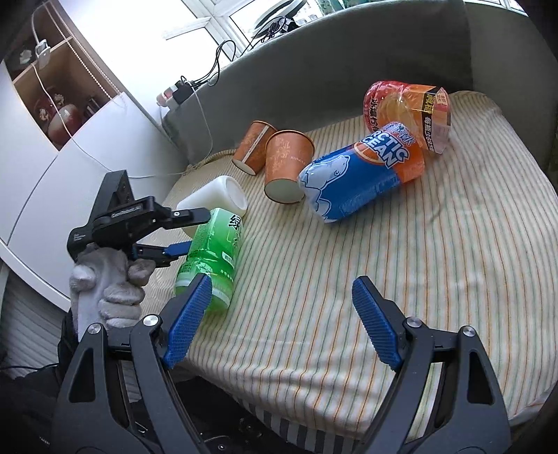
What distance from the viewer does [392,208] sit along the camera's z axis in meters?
0.196

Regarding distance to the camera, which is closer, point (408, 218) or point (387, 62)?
point (408, 218)

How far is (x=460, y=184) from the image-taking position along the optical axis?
161 millimetres

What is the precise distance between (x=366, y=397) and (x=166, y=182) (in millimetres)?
751

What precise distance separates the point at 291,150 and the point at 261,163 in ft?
0.375

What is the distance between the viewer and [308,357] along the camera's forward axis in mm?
151

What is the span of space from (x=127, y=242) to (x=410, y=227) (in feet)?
0.949

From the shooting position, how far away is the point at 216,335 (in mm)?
212

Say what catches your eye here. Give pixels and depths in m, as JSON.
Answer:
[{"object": "red-orange bottle", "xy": [407, 108], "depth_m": 0.175}]

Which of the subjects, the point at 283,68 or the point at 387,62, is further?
the point at 283,68

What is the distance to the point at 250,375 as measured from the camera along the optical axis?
0.159 m

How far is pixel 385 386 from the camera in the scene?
105mm

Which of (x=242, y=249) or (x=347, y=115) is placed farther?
(x=347, y=115)

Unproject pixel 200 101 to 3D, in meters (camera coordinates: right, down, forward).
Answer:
(-0.206, -0.309, 0.462)

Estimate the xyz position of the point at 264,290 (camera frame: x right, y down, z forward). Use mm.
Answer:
(-17, 73, 220)

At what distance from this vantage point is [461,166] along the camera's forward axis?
16.9 cm

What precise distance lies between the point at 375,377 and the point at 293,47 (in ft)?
1.585

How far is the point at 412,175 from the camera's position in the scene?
18.0 cm
